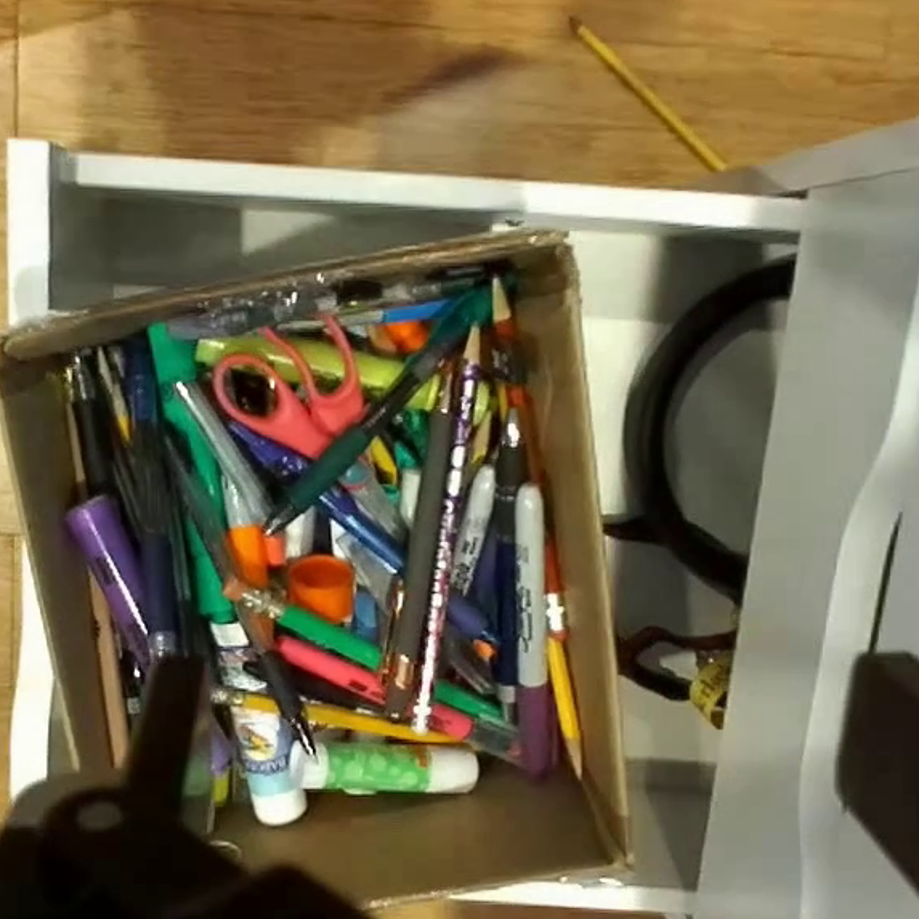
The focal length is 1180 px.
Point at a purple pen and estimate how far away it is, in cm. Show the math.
Location: (97, 528)
Opposite edges: (85, 503), (149, 632)
Size in pixels = sqrt((149 - 85)^2 + (632 - 503)^2) = 144 px
Real size: about 5.6 cm
Distance = focal length * real size / size in pixels = 1180 * 5.6 / 144 = 45.9 cm
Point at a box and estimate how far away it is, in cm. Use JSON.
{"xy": [388, 846], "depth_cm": 48.4}
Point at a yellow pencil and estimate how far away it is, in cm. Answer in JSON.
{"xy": [602, 52], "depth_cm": 90.9}
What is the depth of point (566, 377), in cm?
41.4
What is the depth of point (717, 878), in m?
0.535
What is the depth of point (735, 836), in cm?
51.5
